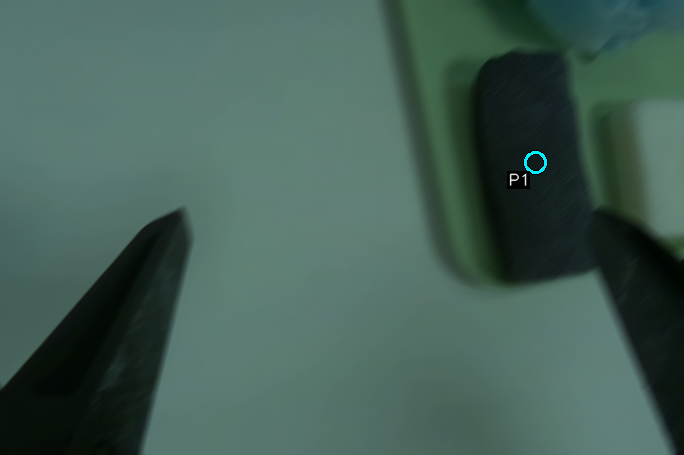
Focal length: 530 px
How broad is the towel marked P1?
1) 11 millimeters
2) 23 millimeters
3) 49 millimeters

3)

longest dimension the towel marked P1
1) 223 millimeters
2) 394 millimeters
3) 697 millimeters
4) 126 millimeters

4)

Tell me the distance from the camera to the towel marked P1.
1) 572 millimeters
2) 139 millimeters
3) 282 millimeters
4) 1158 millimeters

3)

